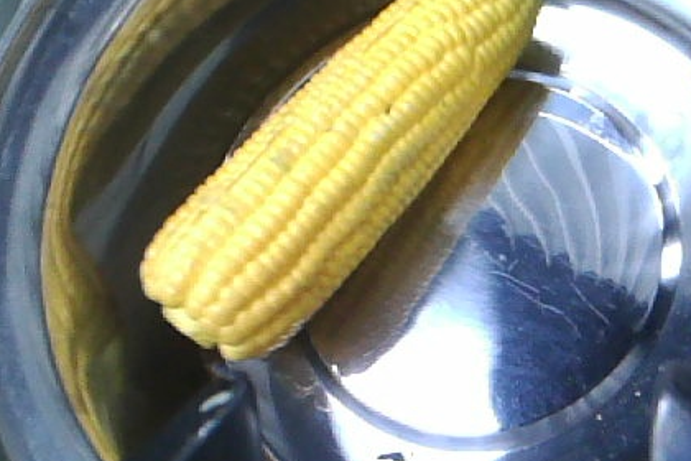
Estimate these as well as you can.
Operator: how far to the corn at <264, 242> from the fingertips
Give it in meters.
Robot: Looks like 0.126 m.
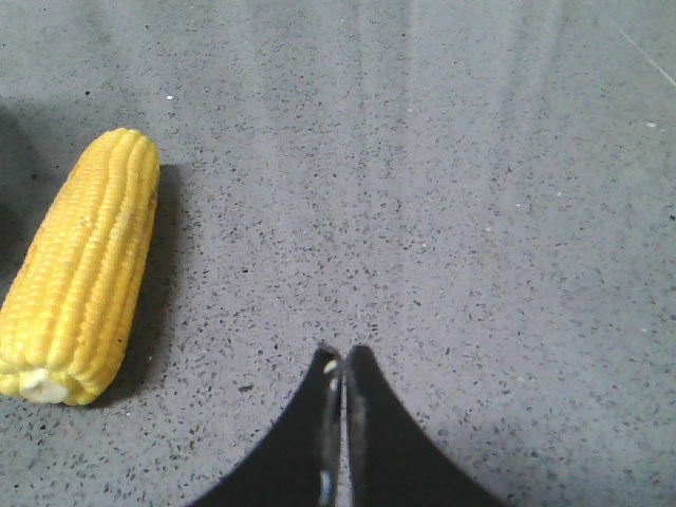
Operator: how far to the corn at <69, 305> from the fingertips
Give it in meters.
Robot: Looks like 0.141 m.
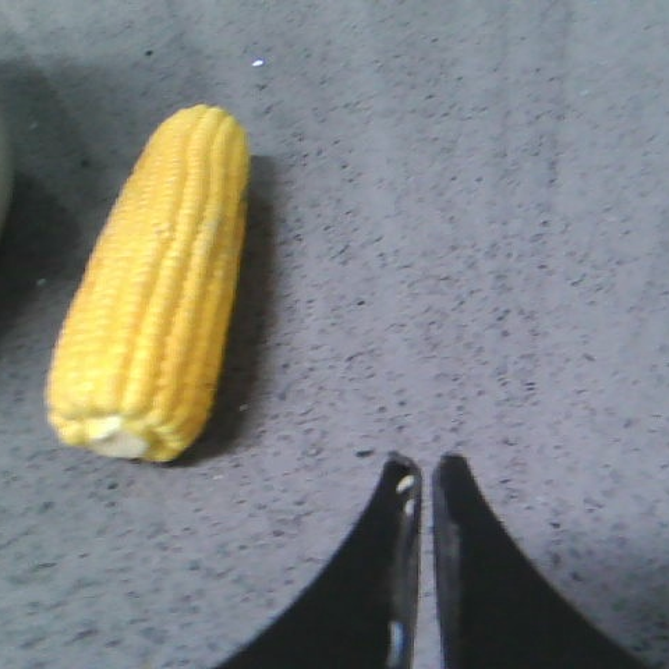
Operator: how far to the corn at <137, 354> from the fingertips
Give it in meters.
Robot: Looks like 0.130 m.
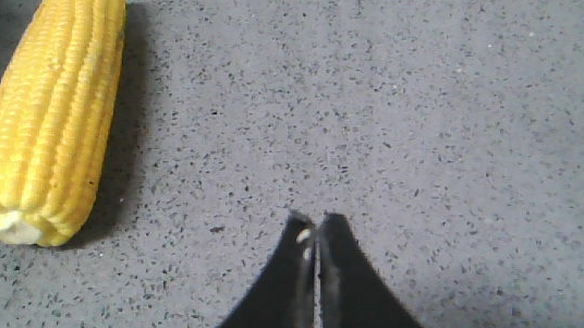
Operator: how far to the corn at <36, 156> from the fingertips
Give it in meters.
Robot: Looks like 0.147 m.
